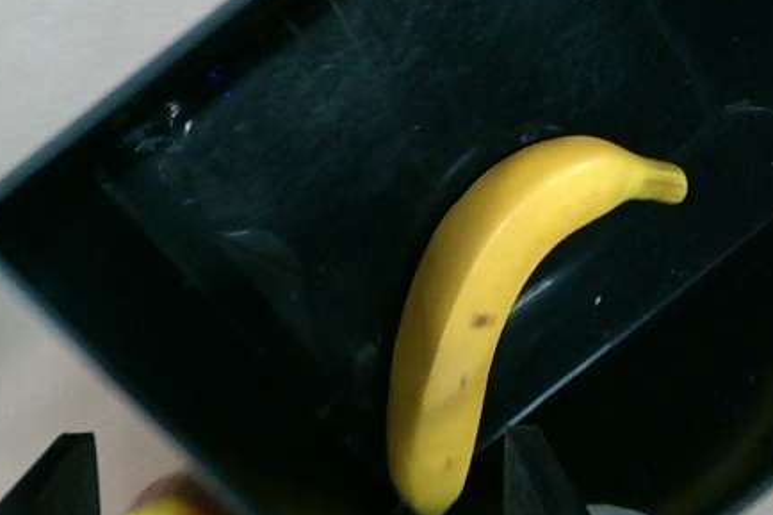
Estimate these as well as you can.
### If this image were projected onto a see-through screen, is the banana on the right or left for viewers behind the screen?
left

### Is the left half of the image free of the banana?
yes

